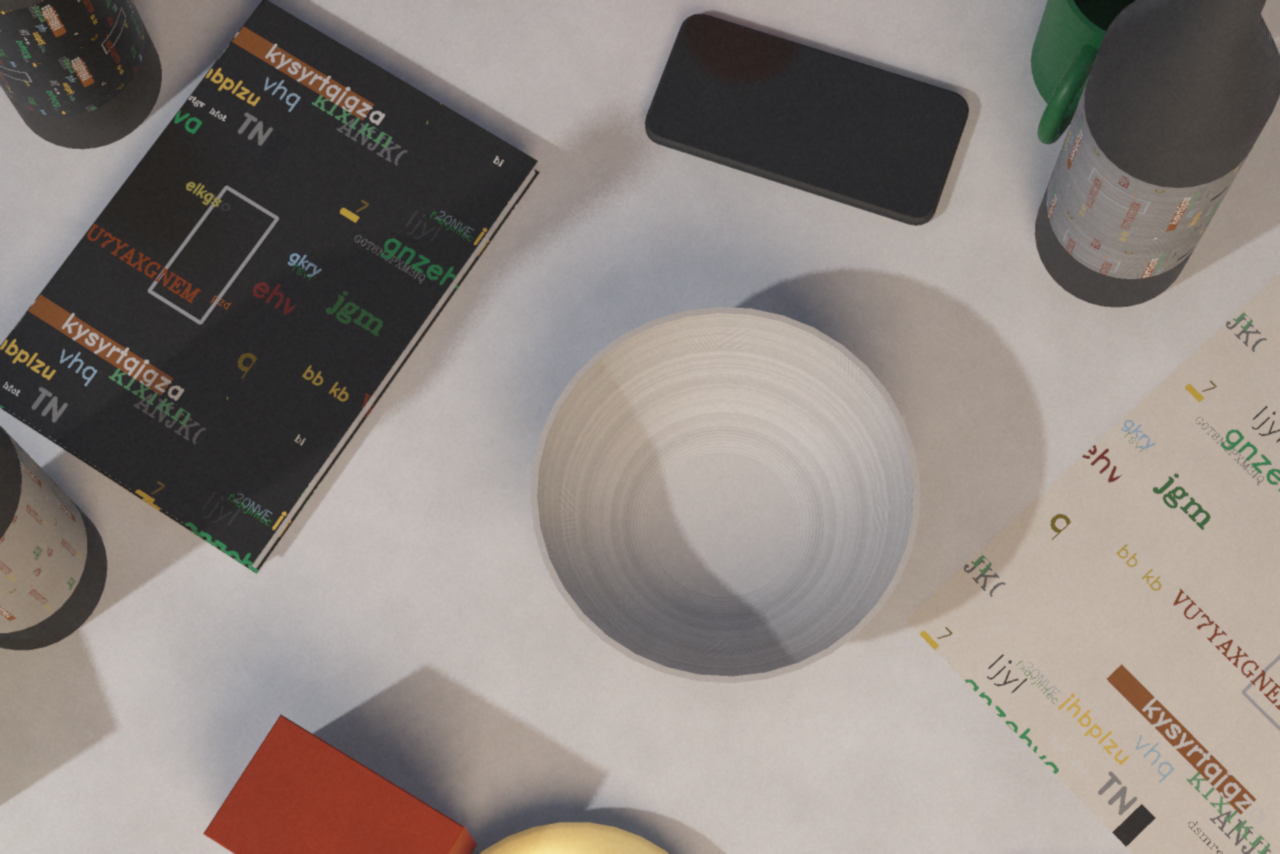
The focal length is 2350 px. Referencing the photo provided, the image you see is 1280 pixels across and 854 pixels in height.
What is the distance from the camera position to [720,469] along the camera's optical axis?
111.8 cm

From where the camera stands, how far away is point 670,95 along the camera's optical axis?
1.170 meters

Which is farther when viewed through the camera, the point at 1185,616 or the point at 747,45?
the point at 747,45

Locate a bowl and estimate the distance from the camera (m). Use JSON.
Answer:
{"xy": [725, 495], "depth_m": 1.114}

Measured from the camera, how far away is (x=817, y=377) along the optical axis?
1.096m

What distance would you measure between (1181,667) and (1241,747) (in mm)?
45

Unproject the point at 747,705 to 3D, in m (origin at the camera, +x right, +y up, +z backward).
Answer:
(0.050, -0.129, -1.089)

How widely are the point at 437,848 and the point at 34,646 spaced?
0.753ft

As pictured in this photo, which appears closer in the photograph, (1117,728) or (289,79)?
(1117,728)

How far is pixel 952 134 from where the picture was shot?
1161 mm

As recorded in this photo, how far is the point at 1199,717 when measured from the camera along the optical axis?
3.553ft

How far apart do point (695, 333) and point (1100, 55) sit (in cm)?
23.0

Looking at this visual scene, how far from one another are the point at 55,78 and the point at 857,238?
15.38 inches

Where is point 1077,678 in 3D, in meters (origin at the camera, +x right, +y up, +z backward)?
(0.203, -0.117, -1.089)

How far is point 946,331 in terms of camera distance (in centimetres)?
114.0

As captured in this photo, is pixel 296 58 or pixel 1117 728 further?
pixel 296 58

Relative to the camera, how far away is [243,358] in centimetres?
112.7

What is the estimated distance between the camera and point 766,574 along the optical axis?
110.3 cm
